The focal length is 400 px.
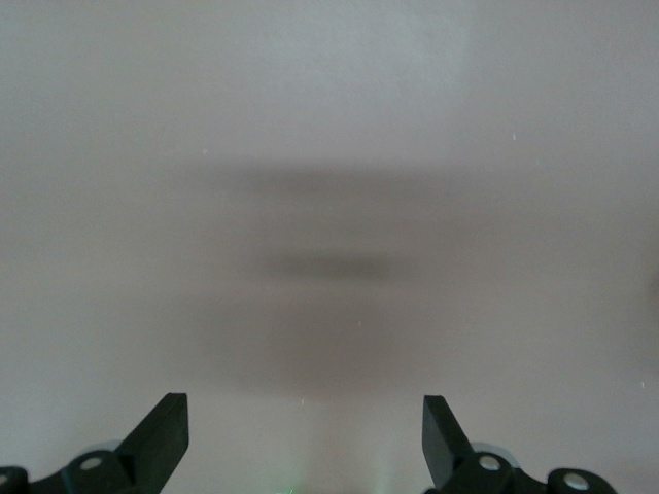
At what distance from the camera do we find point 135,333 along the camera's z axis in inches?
20.93

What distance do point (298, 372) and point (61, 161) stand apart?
38.6cm

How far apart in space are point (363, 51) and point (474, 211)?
209 mm

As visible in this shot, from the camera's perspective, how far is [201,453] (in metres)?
0.598

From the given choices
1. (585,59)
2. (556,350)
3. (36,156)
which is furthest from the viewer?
(556,350)

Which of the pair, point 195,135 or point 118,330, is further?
point 118,330

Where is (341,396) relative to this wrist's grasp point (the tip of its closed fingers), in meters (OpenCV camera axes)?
(0.022, 0.138, 0.386)

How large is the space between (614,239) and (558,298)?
92mm

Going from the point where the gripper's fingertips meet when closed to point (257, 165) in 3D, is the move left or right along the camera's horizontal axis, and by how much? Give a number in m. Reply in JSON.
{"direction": "left", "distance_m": 0.073}

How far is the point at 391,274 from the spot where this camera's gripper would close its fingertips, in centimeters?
33.1

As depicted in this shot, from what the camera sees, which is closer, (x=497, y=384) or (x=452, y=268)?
(x=452, y=268)

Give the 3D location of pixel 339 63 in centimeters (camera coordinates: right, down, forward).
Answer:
(0.7, -19.3, 40.7)

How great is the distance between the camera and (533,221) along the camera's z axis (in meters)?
0.454

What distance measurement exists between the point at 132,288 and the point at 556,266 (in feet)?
1.721

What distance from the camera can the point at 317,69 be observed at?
16.14 inches

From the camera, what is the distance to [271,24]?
15.65 inches

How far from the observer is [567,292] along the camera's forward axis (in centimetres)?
48.1

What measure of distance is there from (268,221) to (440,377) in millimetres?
305

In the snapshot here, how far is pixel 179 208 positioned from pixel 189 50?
0.560ft

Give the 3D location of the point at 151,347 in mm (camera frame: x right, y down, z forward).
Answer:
(-245, 130, 537)

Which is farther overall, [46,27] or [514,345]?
[514,345]

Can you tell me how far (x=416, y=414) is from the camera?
554 millimetres

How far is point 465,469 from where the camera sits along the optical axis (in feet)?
0.333

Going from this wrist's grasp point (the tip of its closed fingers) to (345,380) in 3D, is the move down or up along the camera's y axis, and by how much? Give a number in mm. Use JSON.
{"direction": "down", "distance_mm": 112}

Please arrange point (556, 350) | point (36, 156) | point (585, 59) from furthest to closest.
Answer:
point (556, 350)
point (36, 156)
point (585, 59)

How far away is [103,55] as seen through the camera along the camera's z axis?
1.361ft

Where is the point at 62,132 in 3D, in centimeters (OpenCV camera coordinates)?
(-30.4, -13.4, 44.4)
